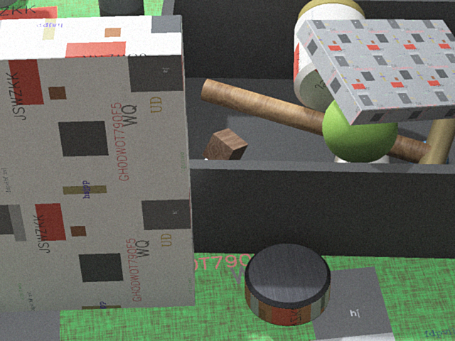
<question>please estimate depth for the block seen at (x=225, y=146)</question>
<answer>1.17m</answer>
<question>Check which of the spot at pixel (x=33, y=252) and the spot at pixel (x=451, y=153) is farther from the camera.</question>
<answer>the spot at pixel (x=451, y=153)</answer>
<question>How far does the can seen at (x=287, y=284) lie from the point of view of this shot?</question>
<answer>1.11m</answer>
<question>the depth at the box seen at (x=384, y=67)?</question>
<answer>1.15m</answer>
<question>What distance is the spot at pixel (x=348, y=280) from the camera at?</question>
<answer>1.16m</answer>
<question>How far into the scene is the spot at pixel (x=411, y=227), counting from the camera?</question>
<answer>1.15m</answer>
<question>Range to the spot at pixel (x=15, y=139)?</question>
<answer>0.98m</answer>
